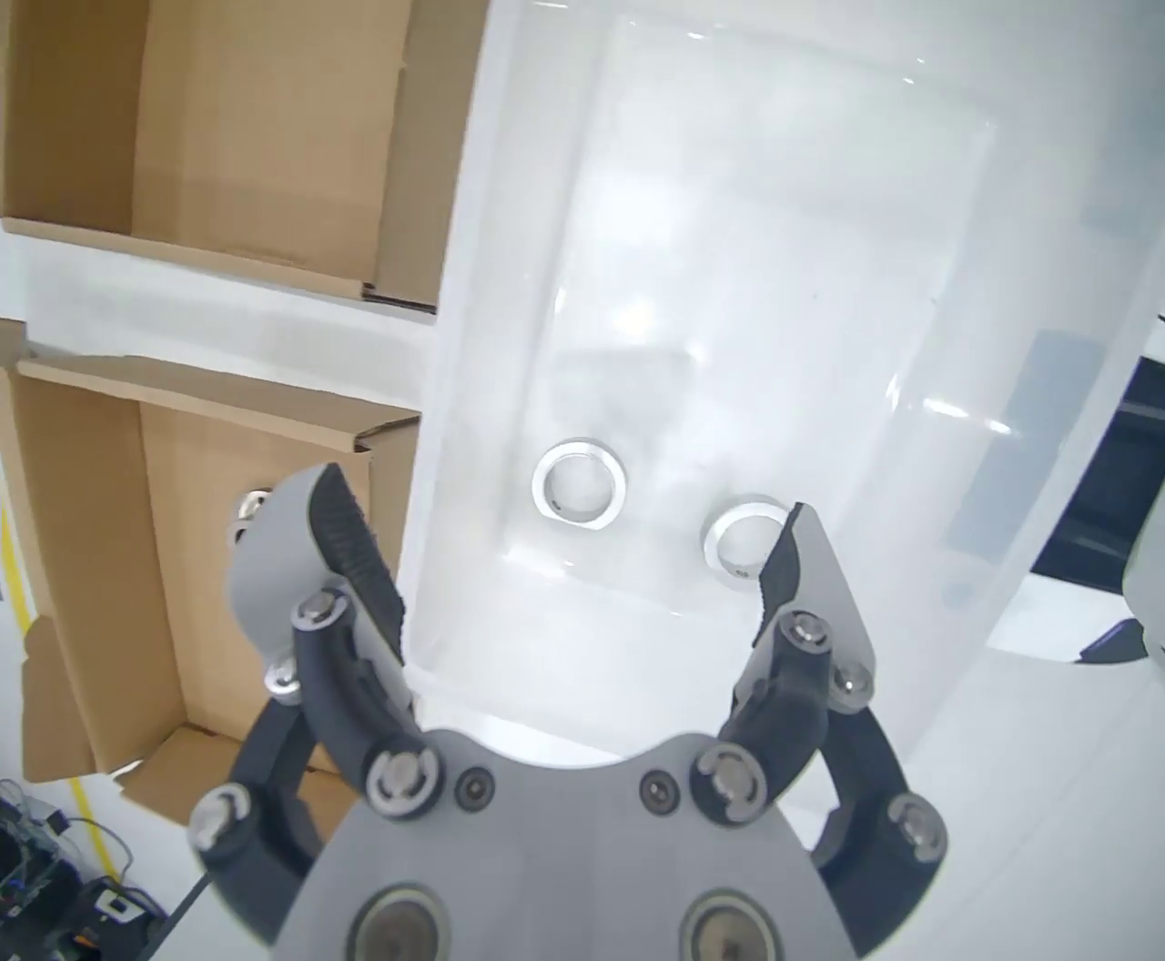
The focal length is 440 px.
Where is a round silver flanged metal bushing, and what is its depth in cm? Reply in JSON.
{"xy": [548, 501], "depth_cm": 23.3}
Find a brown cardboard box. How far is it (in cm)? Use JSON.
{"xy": [277, 141], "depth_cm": 20.9}
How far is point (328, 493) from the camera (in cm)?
10.2
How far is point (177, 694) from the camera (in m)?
0.340
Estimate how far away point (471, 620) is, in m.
0.277
